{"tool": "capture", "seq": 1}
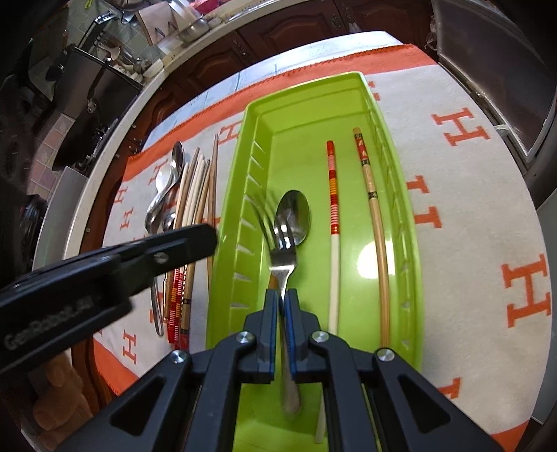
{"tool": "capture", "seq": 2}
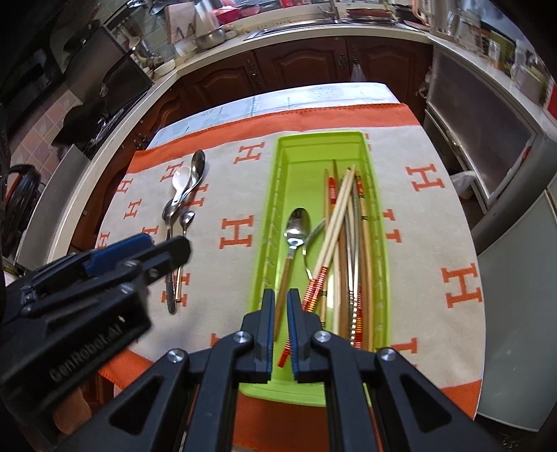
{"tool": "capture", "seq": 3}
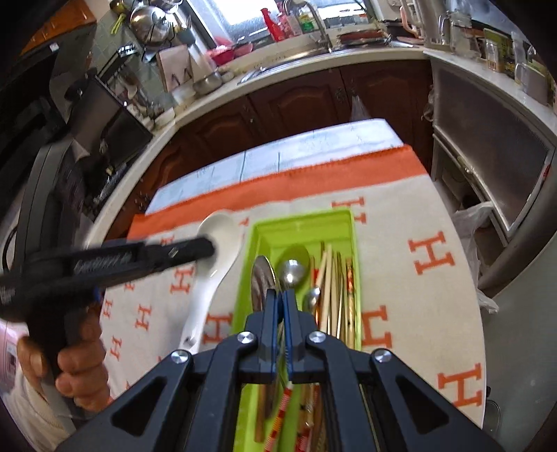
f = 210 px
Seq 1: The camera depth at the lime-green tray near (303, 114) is 0.187 m.
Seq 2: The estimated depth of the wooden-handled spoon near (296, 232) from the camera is 0.228 m.
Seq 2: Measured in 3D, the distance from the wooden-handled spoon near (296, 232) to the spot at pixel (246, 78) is 0.827 m.
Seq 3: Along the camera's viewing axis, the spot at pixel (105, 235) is 0.447 m out.
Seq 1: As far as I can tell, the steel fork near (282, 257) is 0.139 m from the camera.
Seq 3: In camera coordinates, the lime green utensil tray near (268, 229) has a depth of 0.251 m.
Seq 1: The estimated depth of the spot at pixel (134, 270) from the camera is 0.079 m.
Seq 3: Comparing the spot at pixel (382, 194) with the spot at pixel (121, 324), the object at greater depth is the spot at pixel (121, 324).
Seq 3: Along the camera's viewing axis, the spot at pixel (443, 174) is 0.736 m out.
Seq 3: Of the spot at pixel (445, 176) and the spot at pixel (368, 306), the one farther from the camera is the spot at pixel (445, 176).
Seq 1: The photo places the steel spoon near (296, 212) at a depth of 0.155 m.
